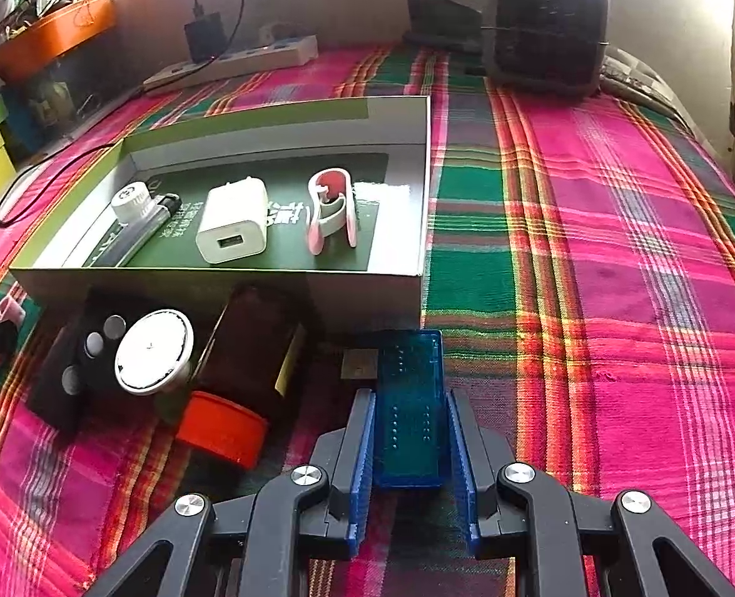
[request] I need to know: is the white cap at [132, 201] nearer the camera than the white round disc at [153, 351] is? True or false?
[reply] false
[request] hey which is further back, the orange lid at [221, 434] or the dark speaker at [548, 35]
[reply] the dark speaker
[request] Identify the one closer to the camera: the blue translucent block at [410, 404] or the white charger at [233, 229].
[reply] the blue translucent block
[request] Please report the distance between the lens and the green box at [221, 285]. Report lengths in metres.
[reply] 0.133 m
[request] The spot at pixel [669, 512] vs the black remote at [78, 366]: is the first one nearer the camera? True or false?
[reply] true
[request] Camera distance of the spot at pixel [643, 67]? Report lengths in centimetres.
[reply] 32.2 cm
